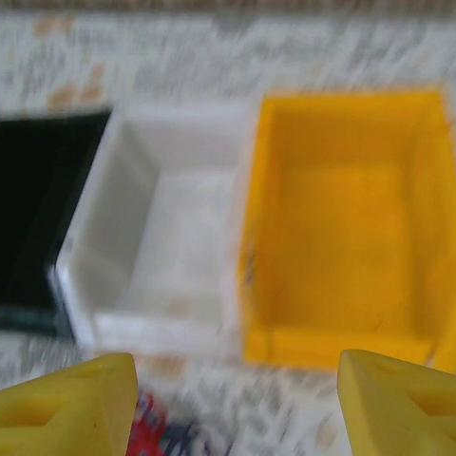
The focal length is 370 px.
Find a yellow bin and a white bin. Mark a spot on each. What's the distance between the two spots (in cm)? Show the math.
Yellow bin: at (357, 260), depth: about 27.5 cm
White bin: at (144, 270), depth: about 31.4 cm
Gap in the image plane: about 16.7 cm
Depth gap = 31.4 - 27.5 = 3.9 cm
Straight-line distance = sqrt(gap in the image plane^2 + depth gap^2) = sqrt(16.7^2 + 3.9^2) = 17.1 cm
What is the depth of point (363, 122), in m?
0.266
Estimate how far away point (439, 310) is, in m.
0.209
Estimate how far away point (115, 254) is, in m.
0.289
